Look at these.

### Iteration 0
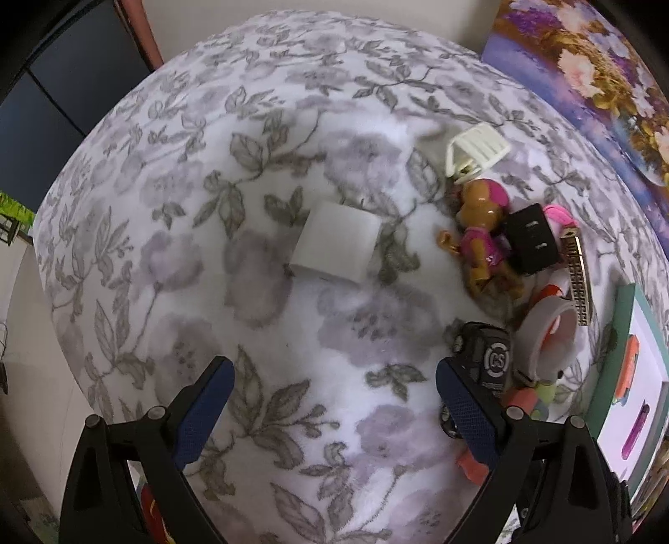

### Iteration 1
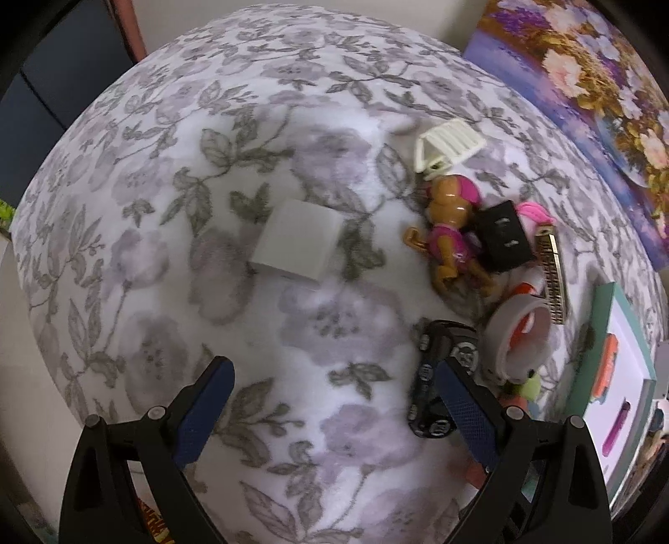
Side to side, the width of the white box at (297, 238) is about 41 millimetres.
